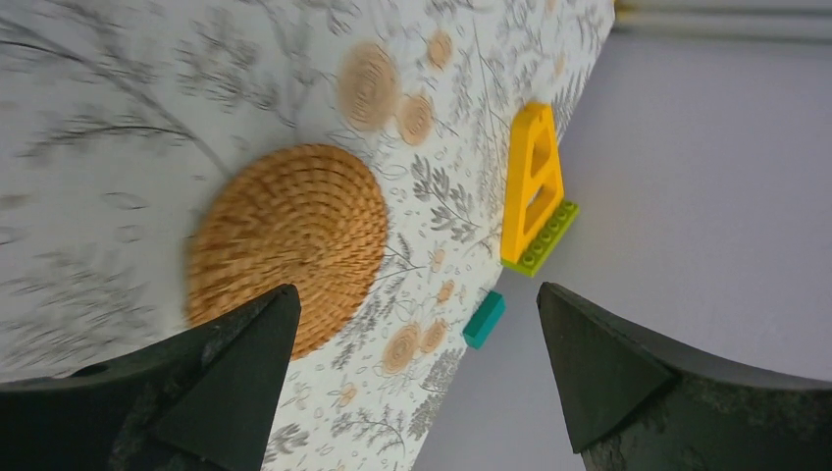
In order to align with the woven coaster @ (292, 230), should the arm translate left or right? It's left for the woven coaster @ (292, 230).
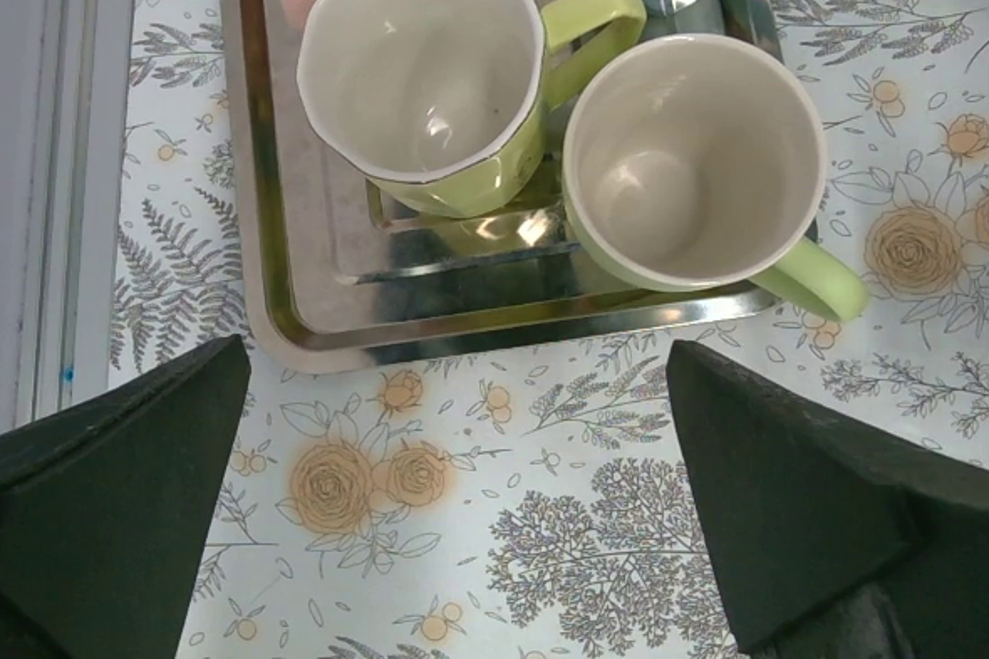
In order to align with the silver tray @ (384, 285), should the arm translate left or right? It's left for the silver tray @ (384, 285).
